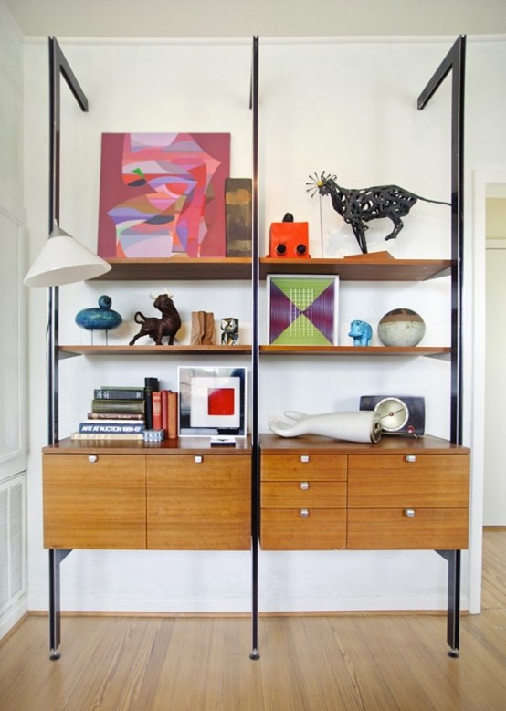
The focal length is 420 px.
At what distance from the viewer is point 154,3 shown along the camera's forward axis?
75.7 inches

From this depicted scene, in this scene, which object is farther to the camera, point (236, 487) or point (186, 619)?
point (186, 619)

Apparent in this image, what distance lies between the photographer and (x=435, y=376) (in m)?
2.16

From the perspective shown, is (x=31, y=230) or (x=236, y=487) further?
(x=31, y=230)

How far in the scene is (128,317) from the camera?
84.4 inches

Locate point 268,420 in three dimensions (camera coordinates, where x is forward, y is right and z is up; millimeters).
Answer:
(2133, 76, -329)

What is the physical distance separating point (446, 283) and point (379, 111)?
0.95 metres

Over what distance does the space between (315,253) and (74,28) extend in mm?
1620

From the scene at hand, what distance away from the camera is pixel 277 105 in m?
2.16

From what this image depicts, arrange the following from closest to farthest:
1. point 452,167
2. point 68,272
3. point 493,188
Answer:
point 68,272
point 452,167
point 493,188

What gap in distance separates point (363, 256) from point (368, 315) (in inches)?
15.3

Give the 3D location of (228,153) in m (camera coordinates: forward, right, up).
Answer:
(2.13, -0.12, 1.02)

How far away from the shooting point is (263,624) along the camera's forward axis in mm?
2014

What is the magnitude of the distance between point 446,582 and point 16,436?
227 cm

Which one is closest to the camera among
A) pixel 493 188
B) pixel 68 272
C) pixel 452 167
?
pixel 68 272

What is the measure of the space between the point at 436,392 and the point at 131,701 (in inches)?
73.1

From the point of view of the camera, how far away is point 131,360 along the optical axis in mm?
2127

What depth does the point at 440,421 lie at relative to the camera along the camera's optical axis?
7.10ft

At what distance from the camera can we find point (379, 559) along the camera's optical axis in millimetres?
2133

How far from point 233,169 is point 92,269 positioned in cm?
98

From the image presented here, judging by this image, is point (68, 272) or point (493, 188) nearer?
point (68, 272)

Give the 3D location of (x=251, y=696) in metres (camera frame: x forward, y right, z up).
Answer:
(1.55, -0.01, -1.26)

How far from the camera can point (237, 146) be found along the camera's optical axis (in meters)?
2.15
